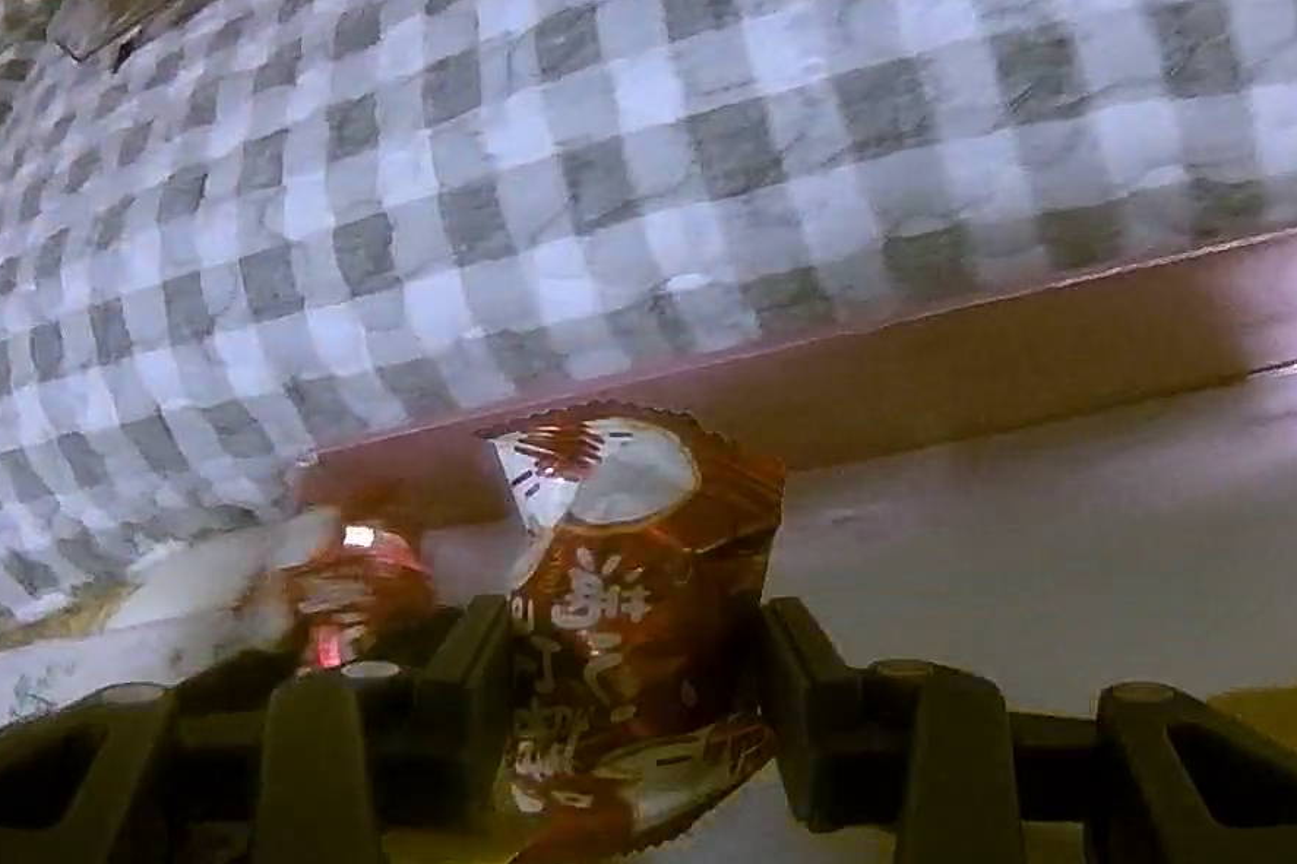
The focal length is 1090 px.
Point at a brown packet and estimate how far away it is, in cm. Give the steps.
Location: (648, 524)
Edge pixels: (636, 407), (648, 847)
Size in the image = √((648 - 636)² + (847 - 407)²) = 440 px
Actual size ≈ 5.7 cm
Depth = focal length × actual size / size in the image = 1090 × 5.7 / 440 = 14.1 cm
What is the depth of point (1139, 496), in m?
0.191
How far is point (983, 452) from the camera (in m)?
0.211
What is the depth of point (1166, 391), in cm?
19.5
